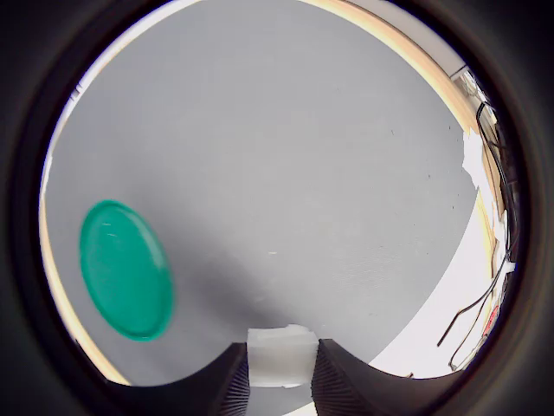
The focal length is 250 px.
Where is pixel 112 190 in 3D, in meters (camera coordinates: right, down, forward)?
(-0.099, -0.015, 0.108)

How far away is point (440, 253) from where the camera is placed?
0.390 ft

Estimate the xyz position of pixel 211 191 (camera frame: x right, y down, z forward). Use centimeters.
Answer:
(-3.2, -1.1, 11.2)

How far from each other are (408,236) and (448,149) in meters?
0.08

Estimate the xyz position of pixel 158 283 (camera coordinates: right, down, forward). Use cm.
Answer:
(-6.1, 3.5, 10.4)

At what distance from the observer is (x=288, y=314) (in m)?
0.11

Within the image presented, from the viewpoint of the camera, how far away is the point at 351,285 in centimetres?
11.4

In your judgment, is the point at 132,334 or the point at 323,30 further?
the point at 323,30

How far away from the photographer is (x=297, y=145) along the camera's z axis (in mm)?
116

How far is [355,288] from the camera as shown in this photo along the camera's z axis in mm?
114

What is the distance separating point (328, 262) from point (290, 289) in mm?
22

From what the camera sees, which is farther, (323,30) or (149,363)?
(323,30)

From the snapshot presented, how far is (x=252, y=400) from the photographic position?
0.344ft

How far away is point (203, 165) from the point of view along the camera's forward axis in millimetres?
112

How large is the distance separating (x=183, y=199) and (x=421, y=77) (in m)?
0.21

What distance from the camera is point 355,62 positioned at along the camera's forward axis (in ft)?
0.40

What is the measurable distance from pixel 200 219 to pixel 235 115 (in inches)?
2.17

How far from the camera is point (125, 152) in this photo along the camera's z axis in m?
0.11

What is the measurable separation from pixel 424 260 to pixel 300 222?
0.265 ft

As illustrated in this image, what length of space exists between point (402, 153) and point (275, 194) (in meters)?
0.08
